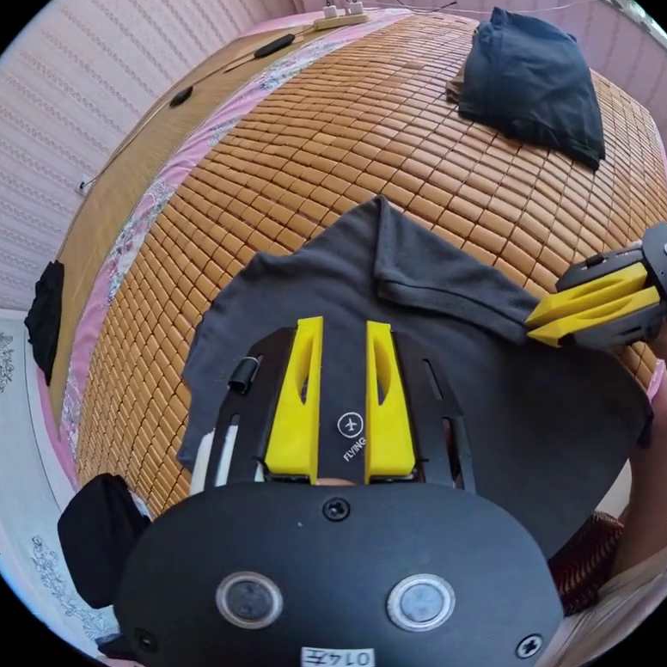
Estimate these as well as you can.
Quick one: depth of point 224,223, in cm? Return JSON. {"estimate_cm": 32.2}
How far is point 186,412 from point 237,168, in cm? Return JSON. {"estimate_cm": 39.4}
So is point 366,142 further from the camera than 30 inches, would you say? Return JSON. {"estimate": false}
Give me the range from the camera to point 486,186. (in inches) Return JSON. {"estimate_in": 8.7}
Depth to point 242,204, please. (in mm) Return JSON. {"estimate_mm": 318}
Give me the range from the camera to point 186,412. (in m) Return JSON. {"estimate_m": 0.287}
